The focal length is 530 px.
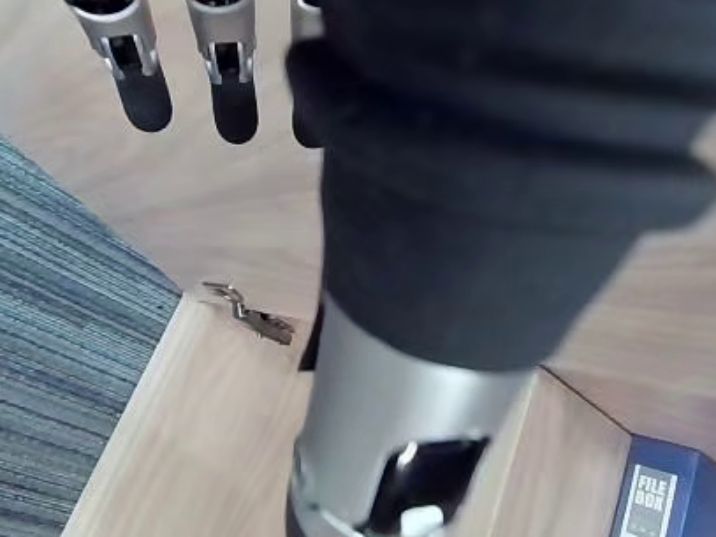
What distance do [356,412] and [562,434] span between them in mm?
274

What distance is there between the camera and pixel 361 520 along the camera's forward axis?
66mm

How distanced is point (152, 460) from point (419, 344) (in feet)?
1.925

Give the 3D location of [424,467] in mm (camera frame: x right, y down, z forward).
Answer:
(7, 21, 60)

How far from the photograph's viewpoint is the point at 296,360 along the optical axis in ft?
2.169

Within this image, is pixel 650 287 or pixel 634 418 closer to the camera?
pixel 650 287

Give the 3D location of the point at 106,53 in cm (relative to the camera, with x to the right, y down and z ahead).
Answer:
(-6.3, -5.4, 12.5)

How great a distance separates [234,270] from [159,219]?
74mm

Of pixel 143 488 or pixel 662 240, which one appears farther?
pixel 143 488

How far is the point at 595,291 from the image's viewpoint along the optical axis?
54 mm

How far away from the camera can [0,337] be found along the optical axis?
1.672 feet

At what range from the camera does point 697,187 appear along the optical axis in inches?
2.72

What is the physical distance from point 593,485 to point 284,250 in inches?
8.58

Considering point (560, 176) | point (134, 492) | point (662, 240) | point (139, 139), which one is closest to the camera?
point (560, 176)

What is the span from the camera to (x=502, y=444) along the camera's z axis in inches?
11.31

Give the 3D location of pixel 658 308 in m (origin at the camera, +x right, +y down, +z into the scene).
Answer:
(0.098, 0.013, 0.191)

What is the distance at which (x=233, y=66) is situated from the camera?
0.141m

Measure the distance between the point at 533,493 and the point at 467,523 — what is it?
0.037 m

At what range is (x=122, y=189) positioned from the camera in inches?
15.79

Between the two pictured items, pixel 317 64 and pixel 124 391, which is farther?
pixel 124 391

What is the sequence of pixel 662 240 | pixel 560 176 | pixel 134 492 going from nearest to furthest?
pixel 560 176
pixel 662 240
pixel 134 492

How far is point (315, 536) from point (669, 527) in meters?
0.317

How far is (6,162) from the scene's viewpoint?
0.506 meters
